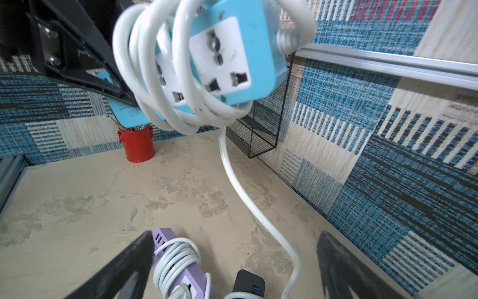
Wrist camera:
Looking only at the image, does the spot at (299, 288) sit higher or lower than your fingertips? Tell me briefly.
In the image, the spot at (299, 288) appears lower than the fingertips.

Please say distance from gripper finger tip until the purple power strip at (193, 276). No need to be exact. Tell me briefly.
24 cm in a straight line.

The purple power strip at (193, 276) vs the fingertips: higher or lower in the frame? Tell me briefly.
In the frame, the purple power strip at (193, 276) appears lower than the fingertips.

